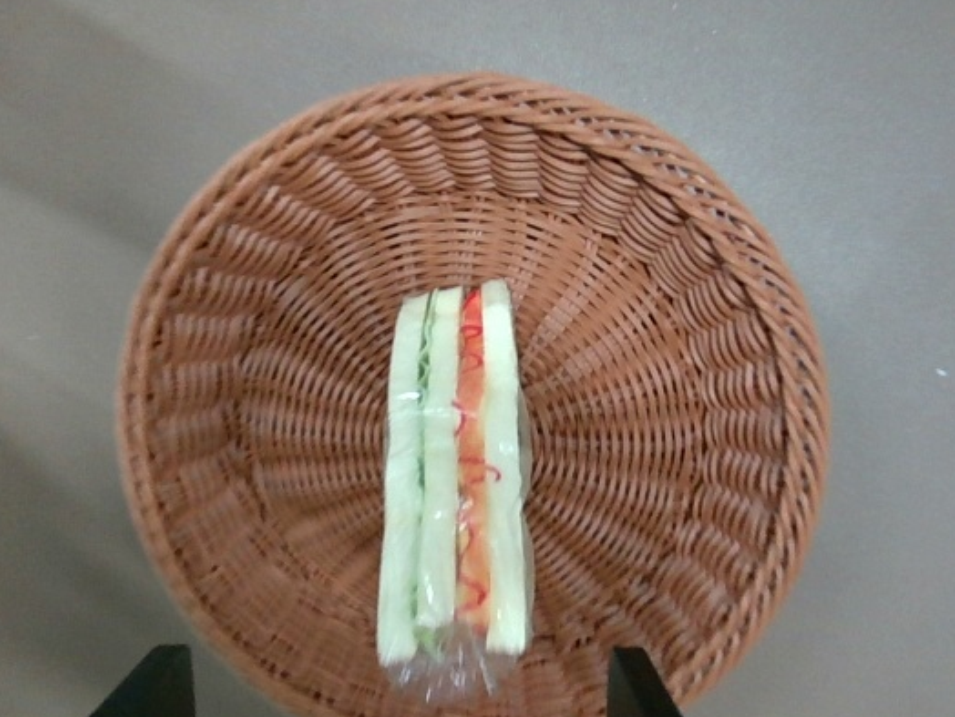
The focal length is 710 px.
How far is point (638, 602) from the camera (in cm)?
32.9
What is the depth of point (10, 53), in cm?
32.5
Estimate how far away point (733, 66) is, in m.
0.289
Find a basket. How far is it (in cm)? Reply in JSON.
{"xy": [675, 385], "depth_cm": 31.4}
